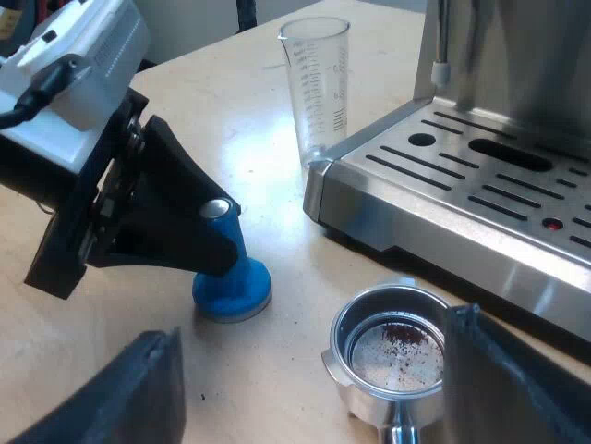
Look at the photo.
farther one between the machine at (480, 194) and the table at (249, 139)	the table
the holder at (392, 356) distance from lens	261 mm
true distance the table at (249, 139) to the spot at pixel (132, 221)	275 mm
